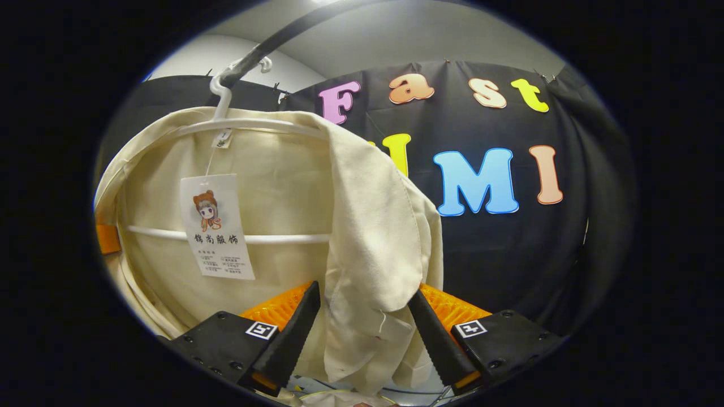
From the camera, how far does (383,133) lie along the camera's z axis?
821 millimetres

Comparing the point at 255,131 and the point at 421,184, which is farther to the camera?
the point at 421,184

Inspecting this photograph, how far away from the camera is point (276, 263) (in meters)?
0.127

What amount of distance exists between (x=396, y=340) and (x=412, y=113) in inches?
36.78

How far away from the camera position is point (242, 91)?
773mm

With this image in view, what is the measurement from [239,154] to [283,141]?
3.9 centimetres

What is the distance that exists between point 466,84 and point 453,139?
1.347ft

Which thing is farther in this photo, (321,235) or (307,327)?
(321,235)

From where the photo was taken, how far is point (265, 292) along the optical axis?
120mm

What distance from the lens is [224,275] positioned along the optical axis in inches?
4.01

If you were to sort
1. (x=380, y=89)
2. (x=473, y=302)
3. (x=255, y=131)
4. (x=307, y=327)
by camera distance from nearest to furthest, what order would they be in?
(x=307, y=327), (x=255, y=131), (x=473, y=302), (x=380, y=89)

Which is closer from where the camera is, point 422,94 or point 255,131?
point 255,131

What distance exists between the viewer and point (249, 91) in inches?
32.51

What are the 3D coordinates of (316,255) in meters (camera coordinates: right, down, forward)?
(-0.038, 0.045, 0.141)

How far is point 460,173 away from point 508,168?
0.806 feet

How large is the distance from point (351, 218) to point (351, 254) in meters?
0.024

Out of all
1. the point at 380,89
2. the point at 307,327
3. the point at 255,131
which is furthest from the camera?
the point at 380,89

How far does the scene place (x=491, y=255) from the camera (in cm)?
64.6

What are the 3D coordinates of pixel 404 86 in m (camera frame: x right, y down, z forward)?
(0.222, -0.742, 0.753)

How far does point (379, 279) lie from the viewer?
9.5 cm

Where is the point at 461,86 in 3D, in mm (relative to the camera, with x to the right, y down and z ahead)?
(508, -704, 625)

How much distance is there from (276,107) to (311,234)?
56.71 inches

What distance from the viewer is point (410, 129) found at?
29.96 inches
